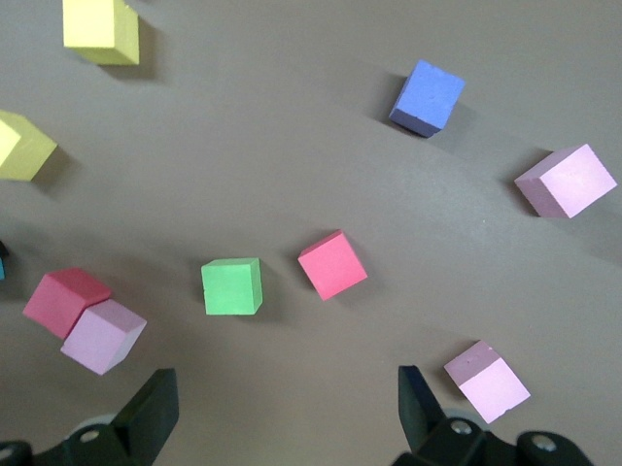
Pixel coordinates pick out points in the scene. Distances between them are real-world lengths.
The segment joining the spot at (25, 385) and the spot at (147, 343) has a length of 191 mm.
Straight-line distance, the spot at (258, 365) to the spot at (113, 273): 234 mm.
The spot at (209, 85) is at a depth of 485 mm.
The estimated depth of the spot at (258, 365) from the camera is 511 mm.
